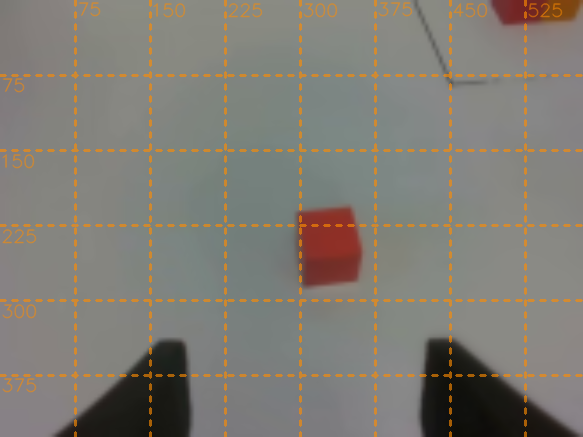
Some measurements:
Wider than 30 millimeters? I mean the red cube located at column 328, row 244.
yes
